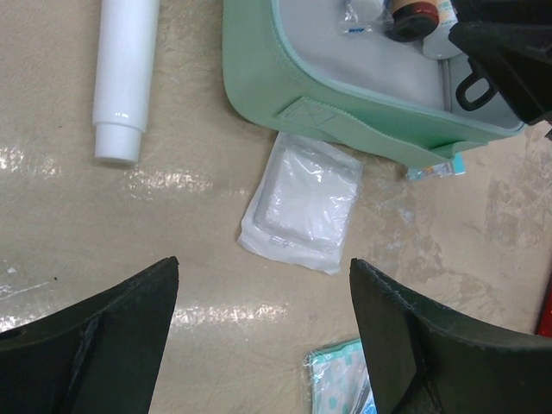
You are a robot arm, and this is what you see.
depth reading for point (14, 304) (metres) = 0.195
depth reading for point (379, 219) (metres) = 0.329
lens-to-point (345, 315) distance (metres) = 0.306
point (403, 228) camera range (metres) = 0.344
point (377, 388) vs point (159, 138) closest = point (377, 388)
